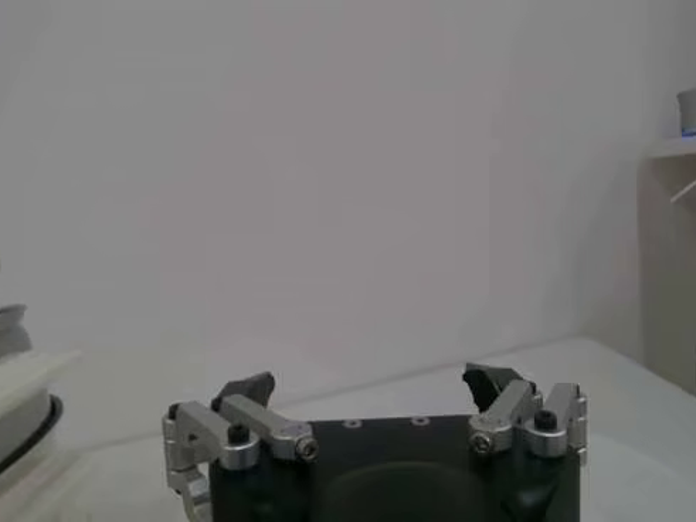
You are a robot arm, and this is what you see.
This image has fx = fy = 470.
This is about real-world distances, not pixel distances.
the spot at pixel (x=271, y=300) ↔ the spot at pixel (x=642, y=294) distance ... 453 mm
straight-line distance the spot at pixel (x=380, y=197) to the spot at pixel (x=494, y=342) ... 230 mm
camera depth of the spot at pixel (x=271, y=300) ... 581 mm
distance from the spot at pixel (x=313, y=117) to the spot at pixel (x=58, y=315) ... 405 mm
the spot at pixel (x=313, y=117) camera depth ... 537 mm
